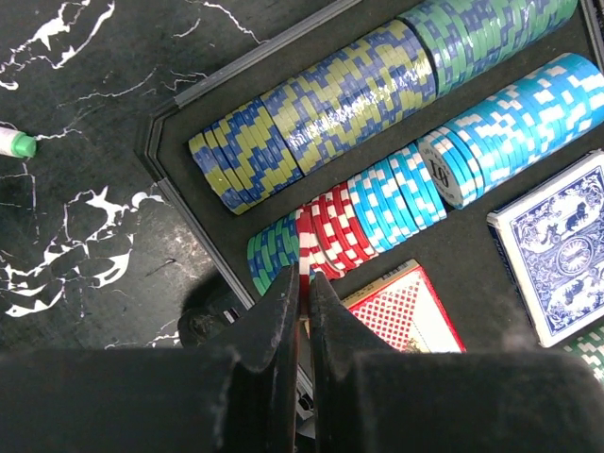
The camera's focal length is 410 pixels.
- How far into the scene is the spot at (310, 176), counting from the camera? Answer in millimeters.
- 186 millimeters
- How far into the scene is the spot at (482, 278), counting from the camera? Answer in millimeters.
- 211 millimeters
- How far into the scene is the spot at (198, 189), counting from the camera? Answer in millimeters.
- 182 millimeters
- How far into the scene is the spot at (51, 183), counting from the camera? Answer in millimeters.
- 220 millimeters
- How far into the scene is the spot at (94, 92), counting from the camera? Answer in millimeters.
- 211 millimeters
- How far into the scene is the spot at (168, 315), counting from the camera? Answer in millimeters.
- 251 millimeters
